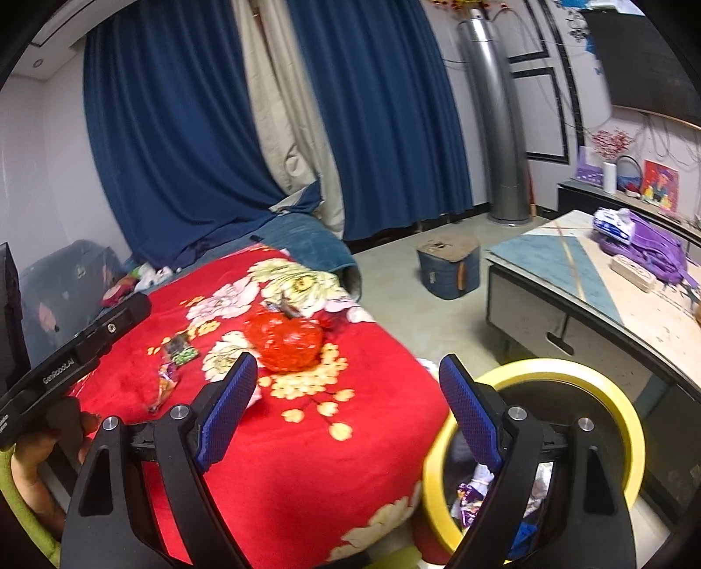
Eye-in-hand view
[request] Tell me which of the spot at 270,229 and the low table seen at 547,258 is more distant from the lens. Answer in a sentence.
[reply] Given the spot at 270,229 and the low table seen at 547,258, the farther one from the lens is the spot at 270,229.
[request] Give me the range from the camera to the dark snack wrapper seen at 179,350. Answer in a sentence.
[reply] The estimated depth of the dark snack wrapper seen at 179,350 from the camera is 34.9 centimeters.
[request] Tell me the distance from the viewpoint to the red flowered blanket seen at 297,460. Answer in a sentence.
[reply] The depth of the red flowered blanket seen at 297,460 is 19.0 centimeters.
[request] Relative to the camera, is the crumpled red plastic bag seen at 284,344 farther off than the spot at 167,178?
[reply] no
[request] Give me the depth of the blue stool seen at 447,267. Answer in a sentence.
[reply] From the viewpoint of this photo, the blue stool seen at 447,267 is 120.9 centimeters away.
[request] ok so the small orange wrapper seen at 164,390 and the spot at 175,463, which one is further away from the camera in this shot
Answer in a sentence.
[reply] Between the small orange wrapper seen at 164,390 and the spot at 175,463, the more distant from the lens is the small orange wrapper seen at 164,390.
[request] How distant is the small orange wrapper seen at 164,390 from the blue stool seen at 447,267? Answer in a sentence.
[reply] Taking depth into account, the blue stool seen at 447,267 and the small orange wrapper seen at 164,390 are 119.5 centimeters apart.
